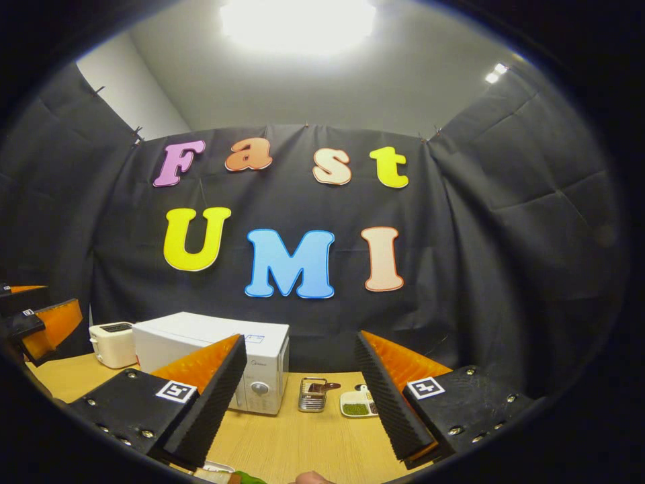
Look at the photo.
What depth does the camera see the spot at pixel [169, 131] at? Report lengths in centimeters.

Approximately 171.9 centimeters.

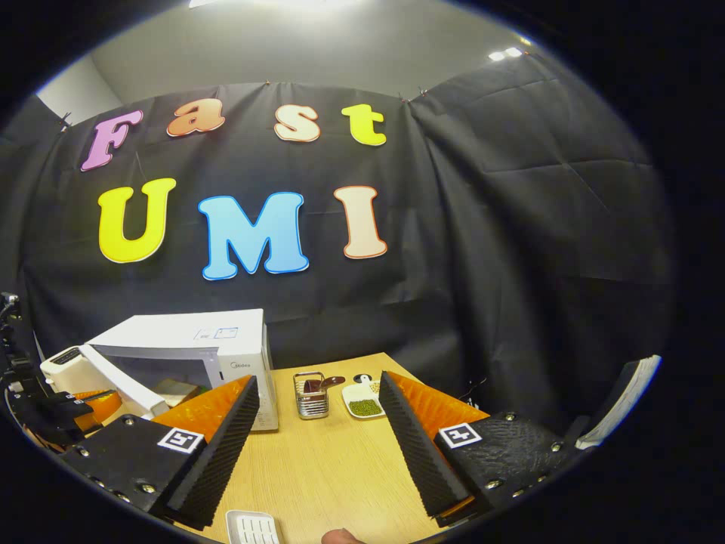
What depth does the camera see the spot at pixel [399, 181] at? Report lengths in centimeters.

Approximately 94.6 centimeters.

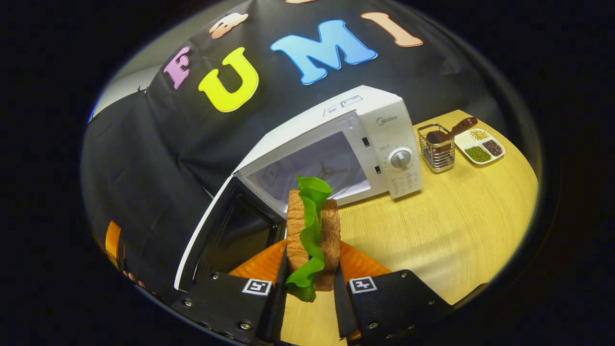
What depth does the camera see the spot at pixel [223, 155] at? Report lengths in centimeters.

Approximately 74.3 centimeters.

